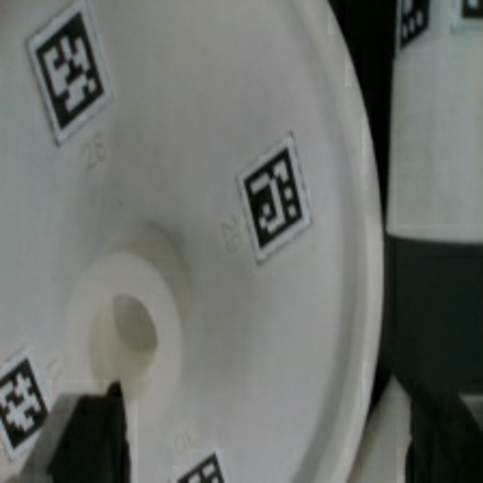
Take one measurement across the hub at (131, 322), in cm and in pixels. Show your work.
Actual size ≈ 4.6 cm
Opposite edges: (70, 317), (179, 327)
Size in the image = √((179 − 70)² + (327 − 317)²) = 109 px
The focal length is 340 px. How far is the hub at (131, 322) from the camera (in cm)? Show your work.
Depth = focal length × actual size / size in the image = 340 × 4.6 / 109 = 14.3 cm
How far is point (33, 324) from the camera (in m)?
0.14
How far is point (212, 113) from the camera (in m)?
0.13
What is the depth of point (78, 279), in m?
0.14
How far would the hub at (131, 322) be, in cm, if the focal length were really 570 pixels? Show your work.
Depth = focal length × actual size / size in the image = 570 × 4.6 / 109 = 24.1 cm
